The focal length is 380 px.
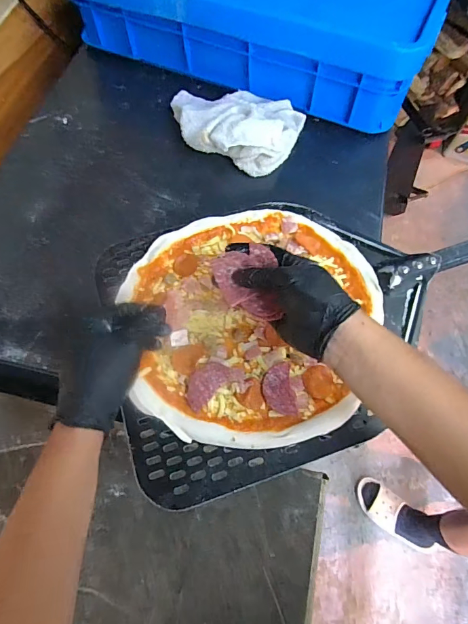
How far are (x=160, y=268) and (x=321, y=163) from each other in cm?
32.1

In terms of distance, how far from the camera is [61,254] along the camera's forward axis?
1.759 ft

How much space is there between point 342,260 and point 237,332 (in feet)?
0.584

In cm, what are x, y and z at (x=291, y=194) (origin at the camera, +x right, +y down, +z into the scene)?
(9.0, -18.4, 60.2)

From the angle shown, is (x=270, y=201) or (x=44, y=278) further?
(x=270, y=201)

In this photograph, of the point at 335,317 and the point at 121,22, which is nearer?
the point at 335,317

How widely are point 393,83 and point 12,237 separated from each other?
0.588 meters

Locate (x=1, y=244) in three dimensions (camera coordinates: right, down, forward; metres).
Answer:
(-0.329, -0.095, 0.543)

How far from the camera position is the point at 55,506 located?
29.8 centimetres

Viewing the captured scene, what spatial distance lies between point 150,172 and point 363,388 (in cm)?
46.3

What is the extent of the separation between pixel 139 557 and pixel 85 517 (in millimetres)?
230

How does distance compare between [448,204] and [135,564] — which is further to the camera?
[448,204]

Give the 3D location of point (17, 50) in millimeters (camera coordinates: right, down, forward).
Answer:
(-403, -488, 717)

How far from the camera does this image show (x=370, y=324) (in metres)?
0.340

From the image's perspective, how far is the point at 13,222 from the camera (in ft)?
1.831

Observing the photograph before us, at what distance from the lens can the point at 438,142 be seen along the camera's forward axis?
1.869m

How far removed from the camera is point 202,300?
1.636 feet

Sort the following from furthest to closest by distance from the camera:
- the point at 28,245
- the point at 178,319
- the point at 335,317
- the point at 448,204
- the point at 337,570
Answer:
the point at 448,204
the point at 337,570
the point at 28,245
the point at 178,319
the point at 335,317

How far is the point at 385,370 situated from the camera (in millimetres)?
333

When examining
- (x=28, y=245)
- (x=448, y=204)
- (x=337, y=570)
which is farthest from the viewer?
(x=448, y=204)

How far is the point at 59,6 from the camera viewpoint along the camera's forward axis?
2.527 ft

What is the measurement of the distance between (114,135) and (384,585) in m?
1.528

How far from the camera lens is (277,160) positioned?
59.8cm
